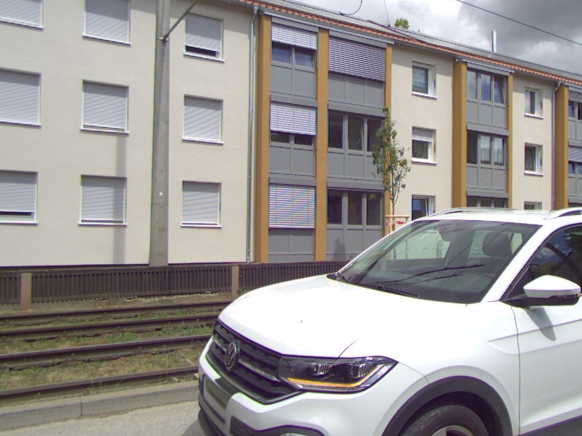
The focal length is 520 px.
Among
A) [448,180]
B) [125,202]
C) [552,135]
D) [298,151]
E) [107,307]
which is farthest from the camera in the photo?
[552,135]

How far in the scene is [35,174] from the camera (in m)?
14.6

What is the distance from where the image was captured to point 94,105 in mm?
15503

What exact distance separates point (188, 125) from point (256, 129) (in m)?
2.18

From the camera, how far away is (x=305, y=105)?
1795cm

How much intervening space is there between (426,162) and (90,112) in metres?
12.7

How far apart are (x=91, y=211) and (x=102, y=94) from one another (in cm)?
340

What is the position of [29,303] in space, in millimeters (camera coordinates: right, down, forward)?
(-4724, 1491, 9571)

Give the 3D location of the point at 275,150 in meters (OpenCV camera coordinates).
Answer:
(-0.52, -2.20, 17.46)

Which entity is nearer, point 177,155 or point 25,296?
point 25,296

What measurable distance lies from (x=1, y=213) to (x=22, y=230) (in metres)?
0.78

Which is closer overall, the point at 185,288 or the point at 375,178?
the point at 185,288

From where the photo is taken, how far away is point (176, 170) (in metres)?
16.4

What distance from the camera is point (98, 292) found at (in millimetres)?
10054

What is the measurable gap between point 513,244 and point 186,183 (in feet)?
48.2

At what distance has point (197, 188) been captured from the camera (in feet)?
55.3

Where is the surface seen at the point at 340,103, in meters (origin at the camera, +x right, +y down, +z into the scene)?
(1.83, -3.96, 18.49)

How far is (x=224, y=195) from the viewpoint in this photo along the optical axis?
17.1m

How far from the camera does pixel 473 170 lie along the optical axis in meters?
21.6

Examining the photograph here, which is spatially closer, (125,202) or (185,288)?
(185,288)

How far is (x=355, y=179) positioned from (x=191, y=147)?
606 centimetres

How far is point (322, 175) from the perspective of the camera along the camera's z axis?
1819cm

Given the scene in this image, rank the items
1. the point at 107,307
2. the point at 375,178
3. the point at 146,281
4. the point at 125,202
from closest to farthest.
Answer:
the point at 107,307, the point at 146,281, the point at 125,202, the point at 375,178
